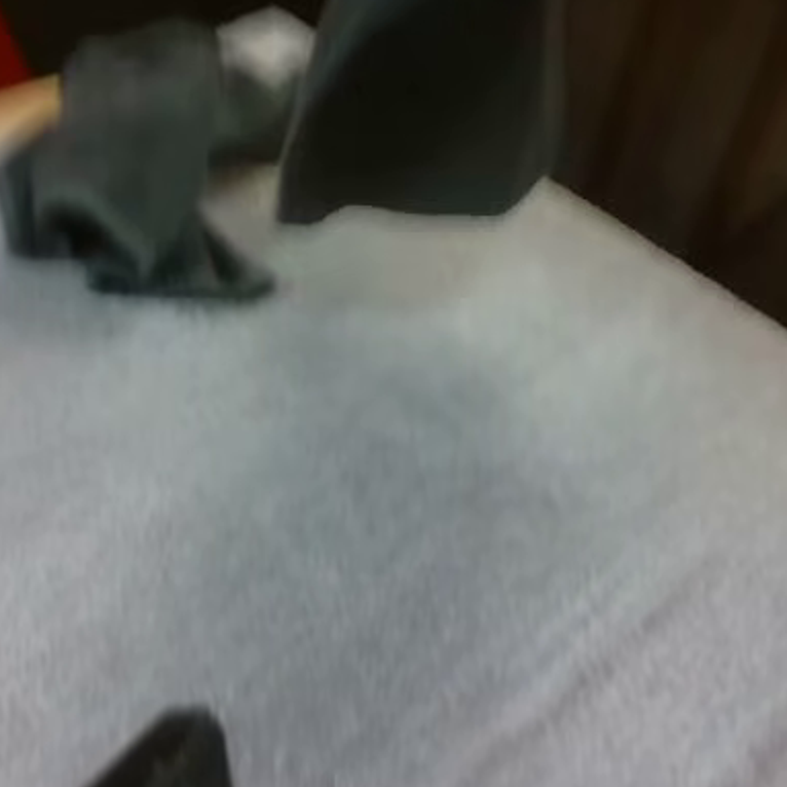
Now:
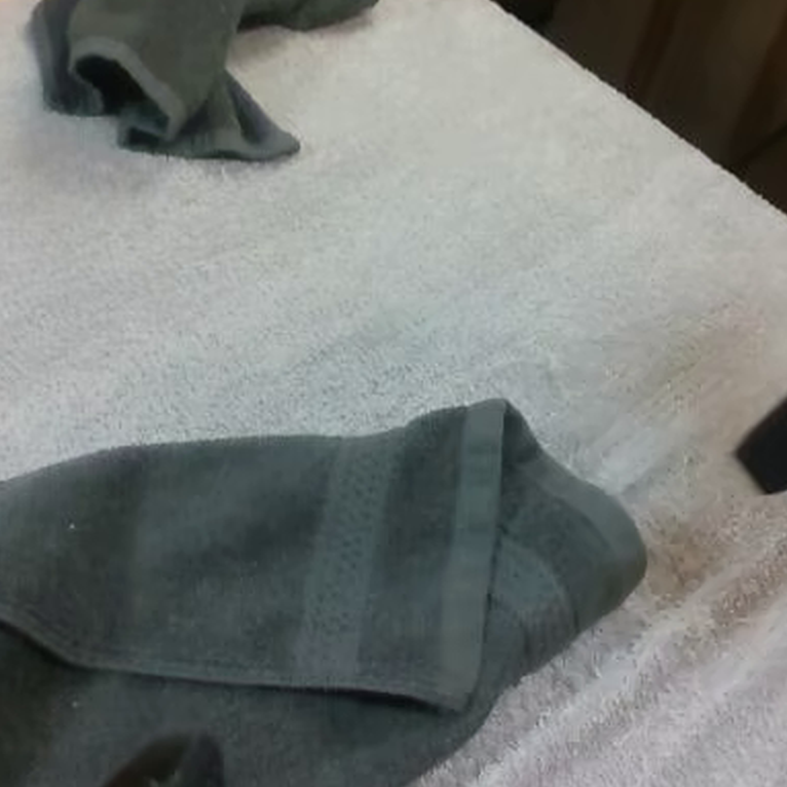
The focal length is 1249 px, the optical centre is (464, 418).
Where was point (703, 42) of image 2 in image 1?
[654, 151]
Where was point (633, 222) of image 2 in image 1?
[622, 340]
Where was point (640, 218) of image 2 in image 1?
[628, 335]
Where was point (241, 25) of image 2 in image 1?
[210, 164]
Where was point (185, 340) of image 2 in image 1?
[168, 492]
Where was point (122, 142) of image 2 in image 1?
[92, 286]
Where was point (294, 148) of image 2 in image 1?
[271, 284]
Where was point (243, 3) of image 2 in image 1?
[210, 142]
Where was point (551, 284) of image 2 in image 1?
[545, 408]
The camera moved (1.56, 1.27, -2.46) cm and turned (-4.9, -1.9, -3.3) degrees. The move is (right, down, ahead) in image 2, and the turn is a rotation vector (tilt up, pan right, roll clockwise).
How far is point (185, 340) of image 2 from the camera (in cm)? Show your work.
In image 1: (168, 492)
Lens distortion: small
Corrected for the turn = (168, 492) rotated by (4.9, 1.9, 3.3) degrees = (211, 369)
Parallax in y = 369 - 340 = 29 px
Pixels from centre = 369 - 418 = -49 px
Depth = (focal length × move down - pixels from centre × move ahead) / parallax = (1249 × 1.27 - (-49) × (-2.46)) / 29 = (1586.23 - 120.54) / 29 = 1465.69 / 29 = 50.5 cm
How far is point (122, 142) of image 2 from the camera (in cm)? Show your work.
In image 1: (92, 286)
Lens distortion: small
Corrected for the turn = (92, 286) rotated by (4.9, 1.9, 3.3) degrees = (143, 158)
Parallax in x = 143 - 122 = 21 px
Pixels from centre = 143 - 464 = -321 px
Depth = (focal length × move right - pixels from centre × move ahead) / parallax = (1249 × 1.56 - (-321) × (-2.46)) / 21 = (1948.44 - 789.66) / 21 = 1158.78 / 21 = 55.2 cm
